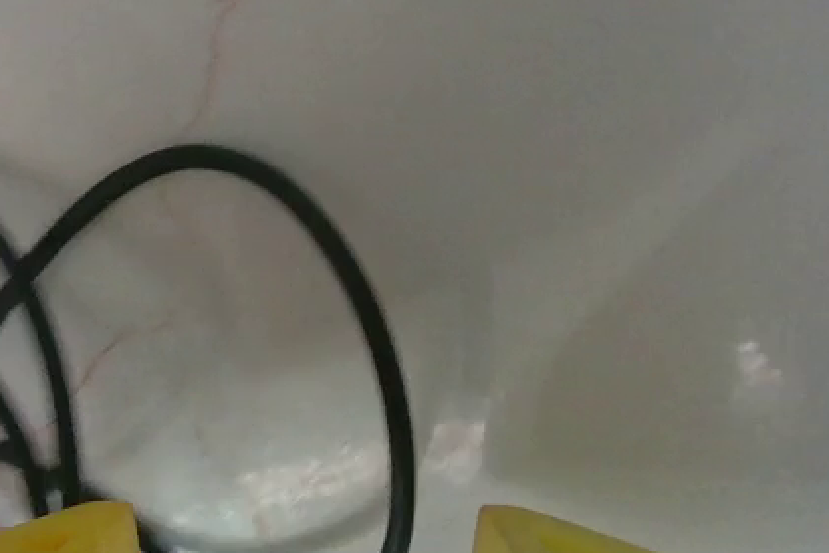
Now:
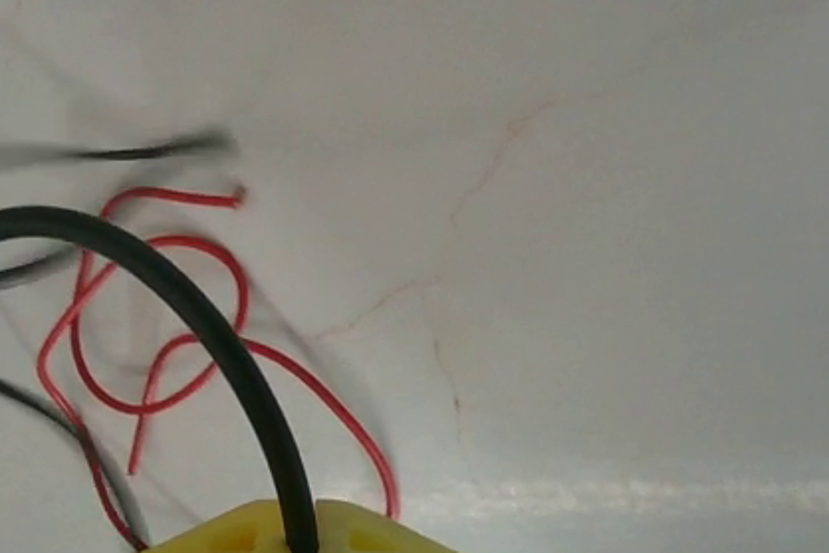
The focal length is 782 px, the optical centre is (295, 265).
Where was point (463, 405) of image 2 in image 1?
[268, 528]
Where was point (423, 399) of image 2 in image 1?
[200, 529]
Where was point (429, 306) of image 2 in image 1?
[164, 368]
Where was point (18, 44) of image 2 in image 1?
out of view
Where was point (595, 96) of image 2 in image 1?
out of view
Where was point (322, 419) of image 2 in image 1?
out of view
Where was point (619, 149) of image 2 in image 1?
out of view
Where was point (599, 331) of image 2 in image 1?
[475, 360]
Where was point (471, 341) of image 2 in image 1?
[252, 419]
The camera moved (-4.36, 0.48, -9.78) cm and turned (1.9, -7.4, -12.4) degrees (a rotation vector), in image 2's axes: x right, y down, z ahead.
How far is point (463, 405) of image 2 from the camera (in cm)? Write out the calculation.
In image 1: (268, 528)
Lens distortion: small
Without the rotation = (268, 528) rotated by (-1.9, 7.4, 12.4) degrees = (309, 556)
Shift in x = 309 - 463 = -154 px
Pixels from centre = 309 - 295 = 14 px
Depth = (focal length × move right - pixels from centre × move ahead) / shift = (782 × (-4.36) - 14 × (-9.78)) / (-154) = (-3409.52 - (-136.92)) / (-154) = -3272.6 / (-154) = 21.3 cm
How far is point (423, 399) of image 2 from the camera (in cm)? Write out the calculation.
In image 1: (200, 529)
Lens distortion: small
Without the rotation = (200, 529) rotated by (-1.9, 7.4, 12.4) degrees = (243, 539)
Shift in x = 243 - 423 = -180 px
Pixels from centre = 243 - 295 = -52 px
Depth = (focal length × move right - pixels from centre × move ahead) / shift = (782 × (-4.36) - (-52) × (-9.78)) / (-180) = (-3409.52 - 508.56) / (-180) = -3918.08 / (-180) = 21.8 cm
